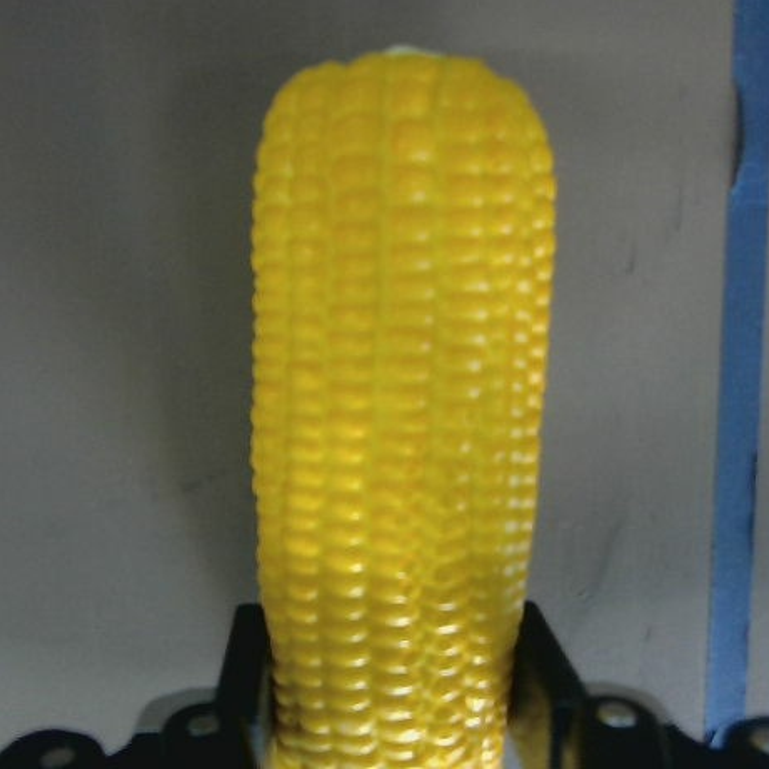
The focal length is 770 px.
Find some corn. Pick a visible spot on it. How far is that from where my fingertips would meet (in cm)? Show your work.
Where the fingertips would meet: pixel (382, 648), depth ≈ 16.0 cm
Corn: pixel (406, 185), depth ≈ 11.0 cm
Ahead = object depth − fingertip depth = 11.0 − 16.0 = -5.0 cm
Right of the fingertips ≈ 0.0 cm
Down from the fingertips ≈ -8.4 cm
Total distance = √(ahead² + right² + down²) = √((-5.0)² + 0.0² + (-8.4)²) = 9.8 cm
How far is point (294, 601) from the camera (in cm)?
12.3
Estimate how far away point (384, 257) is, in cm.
11.1
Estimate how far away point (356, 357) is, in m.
0.114
